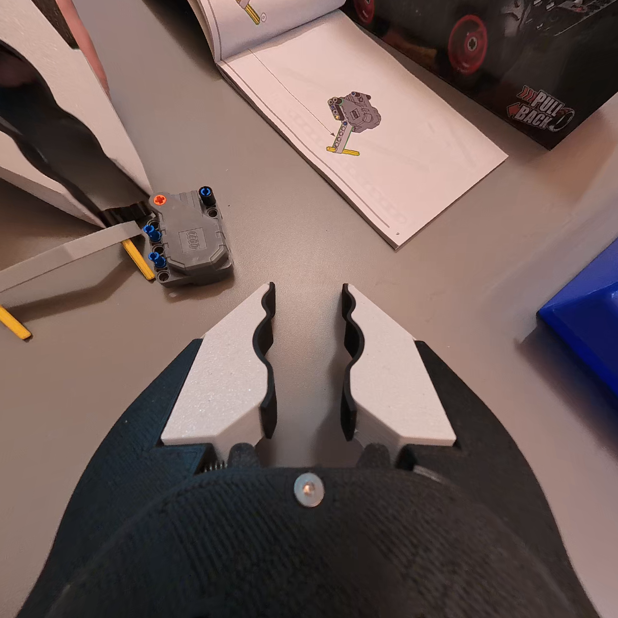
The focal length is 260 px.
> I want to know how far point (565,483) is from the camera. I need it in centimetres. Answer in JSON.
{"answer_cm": 13.9}
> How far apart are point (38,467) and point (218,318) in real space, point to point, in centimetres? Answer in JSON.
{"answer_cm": 10.5}
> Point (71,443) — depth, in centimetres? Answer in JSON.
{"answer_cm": 12.5}
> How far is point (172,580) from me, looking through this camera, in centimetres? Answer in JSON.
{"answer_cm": 3.9}
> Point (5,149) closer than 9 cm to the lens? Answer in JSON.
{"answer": false}
